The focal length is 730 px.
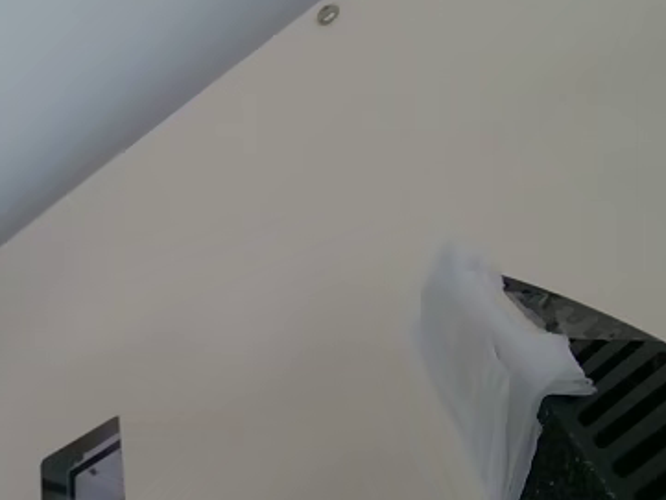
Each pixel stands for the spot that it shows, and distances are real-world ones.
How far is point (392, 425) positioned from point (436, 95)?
16.1 cm

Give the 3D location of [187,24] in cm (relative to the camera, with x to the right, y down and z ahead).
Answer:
(-9.6, -14.7, 47.5)

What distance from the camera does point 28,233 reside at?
1.626 ft

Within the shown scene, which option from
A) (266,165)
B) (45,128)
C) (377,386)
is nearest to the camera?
(377,386)

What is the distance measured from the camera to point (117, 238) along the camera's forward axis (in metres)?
0.437

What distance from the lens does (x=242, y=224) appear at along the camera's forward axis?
15.17 inches

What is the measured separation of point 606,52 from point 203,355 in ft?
0.740

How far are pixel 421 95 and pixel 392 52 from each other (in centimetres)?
3.8

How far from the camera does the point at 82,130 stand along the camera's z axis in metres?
0.511

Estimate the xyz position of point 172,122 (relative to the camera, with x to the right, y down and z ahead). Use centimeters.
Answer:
(-10.3, -8.1, 46.2)

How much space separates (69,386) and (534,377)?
362 millimetres

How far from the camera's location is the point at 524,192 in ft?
1.018

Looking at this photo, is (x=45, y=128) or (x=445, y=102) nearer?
(x=445, y=102)

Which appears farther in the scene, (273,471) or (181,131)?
(181,131)

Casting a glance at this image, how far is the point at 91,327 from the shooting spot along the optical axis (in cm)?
41.2

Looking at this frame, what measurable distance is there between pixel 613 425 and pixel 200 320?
0.999ft

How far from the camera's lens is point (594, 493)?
7.5 cm

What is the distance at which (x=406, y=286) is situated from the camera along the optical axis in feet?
1.041

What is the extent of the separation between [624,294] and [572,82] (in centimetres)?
10.1

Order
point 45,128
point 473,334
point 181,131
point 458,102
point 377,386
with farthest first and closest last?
point 45,128
point 181,131
point 458,102
point 377,386
point 473,334

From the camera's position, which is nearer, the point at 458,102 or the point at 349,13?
the point at 458,102

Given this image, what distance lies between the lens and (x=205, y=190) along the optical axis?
0.414 m

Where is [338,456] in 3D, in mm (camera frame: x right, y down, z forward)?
(2, 85, 295)
